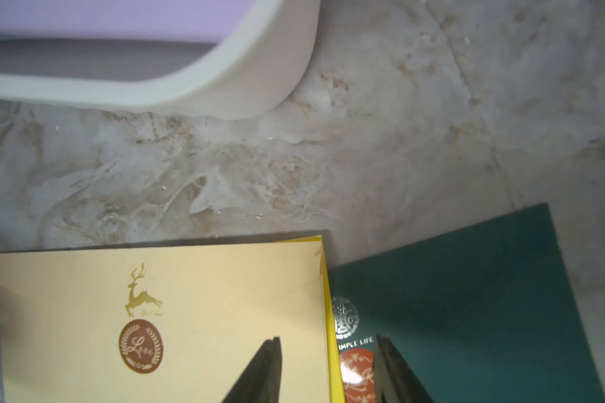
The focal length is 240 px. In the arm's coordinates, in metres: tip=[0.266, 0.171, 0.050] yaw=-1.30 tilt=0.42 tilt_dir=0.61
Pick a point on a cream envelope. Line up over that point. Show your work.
Cream envelope: pixel (97, 369)
Spot straight below the gripper: (338, 308)
Gap right in the image ≈ -0.157 m
Gap up in the image ≈ -0.050 m
Image right, in the arm's axes = (cos(yaw), sin(yaw)) = (cos(-1.30), sin(-1.30)) = (0.267, -0.964)
Image up, in the arm's axes = (-sin(yaw), cos(yaw)) = (0.964, 0.267)
Move = gap right * image right + gap up * image up = -0.157 * (0.267, -0.964) + (-0.050) * (0.964, 0.267) = (-0.090, 0.138) m
Goal = tip + move = (0.266, 0.171) + (-0.090, 0.138) = (0.176, 0.309) m
Distance to move = sqrt((-0.090)^2 + 0.138^2) = 0.165 m
Lined up to begin with (within 0.02 m)? 0.165 >= 0.02, so no
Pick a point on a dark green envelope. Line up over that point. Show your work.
Dark green envelope: pixel (467, 296)
Spot straight below the gripper: (338, 308)
Gap right in the image ≈ 0.065 m
Gap up in the image ≈ 0.011 m
Image right, in the arm's axes = (cos(yaw), sin(yaw)) = (cos(-1.30), sin(-1.30)) = (0.267, -0.964)
Image up, in the arm's axes = (-sin(yaw), cos(yaw)) = (0.964, 0.267)
Move = gap right * image right + gap up * image up = 0.065 * (0.267, -0.964) + 0.011 * (0.964, 0.267) = (0.028, -0.060) m
Goal = tip + move = (0.266, 0.171) + (0.028, -0.060) = (0.294, 0.111) m
Distance to move = sqrt(0.028^2 + (-0.060)^2) = 0.066 m
Lined up to begin with (within 0.02 m)? 0.066 >= 0.02, so no
